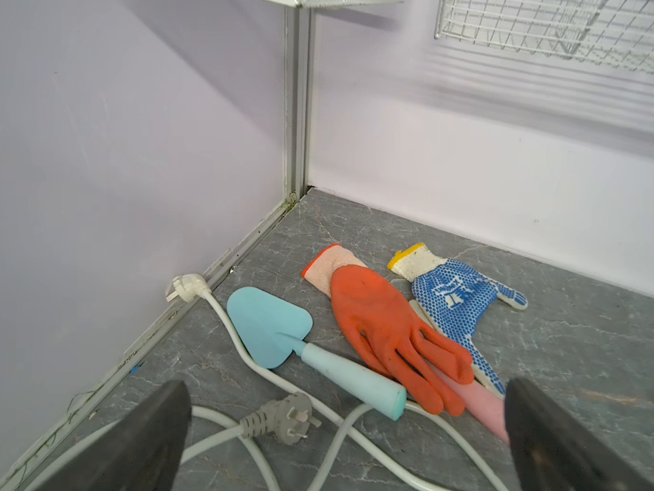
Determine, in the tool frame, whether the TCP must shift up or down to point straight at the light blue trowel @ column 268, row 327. down
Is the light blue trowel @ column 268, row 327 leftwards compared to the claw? yes
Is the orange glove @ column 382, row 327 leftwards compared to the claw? no
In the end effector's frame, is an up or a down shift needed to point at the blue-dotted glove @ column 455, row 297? down
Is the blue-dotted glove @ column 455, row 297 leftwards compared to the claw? no
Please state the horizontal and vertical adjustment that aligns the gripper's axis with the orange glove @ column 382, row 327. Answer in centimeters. 4.4 centimetres right; 14.6 centimetres down
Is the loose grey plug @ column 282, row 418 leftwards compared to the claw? yes
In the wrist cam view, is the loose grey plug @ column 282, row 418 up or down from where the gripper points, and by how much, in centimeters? 15.5 centimetres down
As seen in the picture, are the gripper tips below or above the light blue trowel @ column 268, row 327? below
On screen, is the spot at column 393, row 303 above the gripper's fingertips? yes
